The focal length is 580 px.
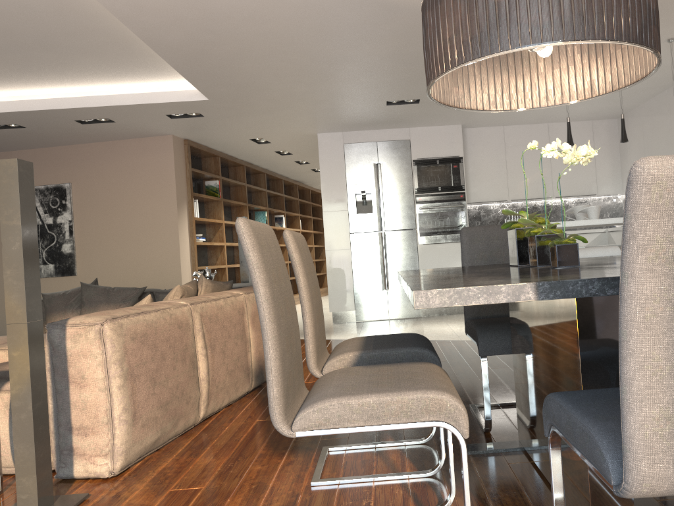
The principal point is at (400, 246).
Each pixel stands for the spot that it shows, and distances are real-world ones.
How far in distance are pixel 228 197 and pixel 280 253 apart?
782cm

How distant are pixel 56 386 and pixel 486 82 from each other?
83.5 inches

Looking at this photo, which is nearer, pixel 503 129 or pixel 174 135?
pixel 174 135

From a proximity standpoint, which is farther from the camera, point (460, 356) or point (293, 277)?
point (293, 277)

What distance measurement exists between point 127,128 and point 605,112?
5866 mm

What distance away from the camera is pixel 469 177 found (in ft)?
25.9

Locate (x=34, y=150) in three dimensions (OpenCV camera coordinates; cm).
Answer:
(-465, -123, 736)

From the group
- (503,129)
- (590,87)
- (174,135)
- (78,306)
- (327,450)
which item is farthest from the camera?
(503,129)

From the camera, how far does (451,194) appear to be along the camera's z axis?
25.1 feet

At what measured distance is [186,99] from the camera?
18.8ft

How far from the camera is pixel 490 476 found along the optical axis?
213 cm

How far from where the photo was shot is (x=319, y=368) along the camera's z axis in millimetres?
2193

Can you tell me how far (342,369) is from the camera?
6.02 ft

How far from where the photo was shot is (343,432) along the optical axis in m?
1.47

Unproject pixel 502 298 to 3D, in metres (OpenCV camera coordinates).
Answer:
(0.22, 0.11, 1.23)

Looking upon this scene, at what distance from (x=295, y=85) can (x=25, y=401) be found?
4023 mm

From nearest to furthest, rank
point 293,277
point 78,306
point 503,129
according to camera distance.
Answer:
point 78,306 < point 503,129 < point 293,277

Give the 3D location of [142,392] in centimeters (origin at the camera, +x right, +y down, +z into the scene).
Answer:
(-113, 63, 253)

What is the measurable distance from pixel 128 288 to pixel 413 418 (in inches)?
149

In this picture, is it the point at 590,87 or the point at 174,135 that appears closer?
the point at 590,87

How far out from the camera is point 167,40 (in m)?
4.19

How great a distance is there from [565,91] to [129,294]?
371 centimetres

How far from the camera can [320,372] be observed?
7.12 feet
